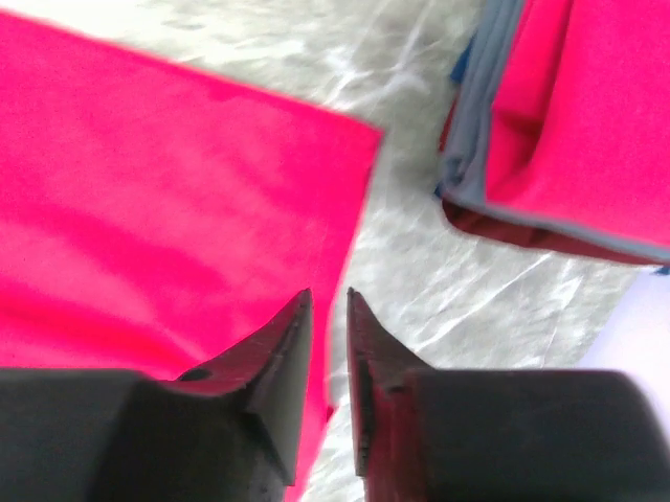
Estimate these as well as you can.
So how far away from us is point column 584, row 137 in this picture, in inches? 5.2
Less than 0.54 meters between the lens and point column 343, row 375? Yes
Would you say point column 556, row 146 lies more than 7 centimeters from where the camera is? Yes
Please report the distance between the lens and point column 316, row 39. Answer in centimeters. 18.5
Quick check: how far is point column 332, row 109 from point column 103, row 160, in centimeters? 10.8
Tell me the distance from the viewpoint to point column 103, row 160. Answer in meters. 0.183
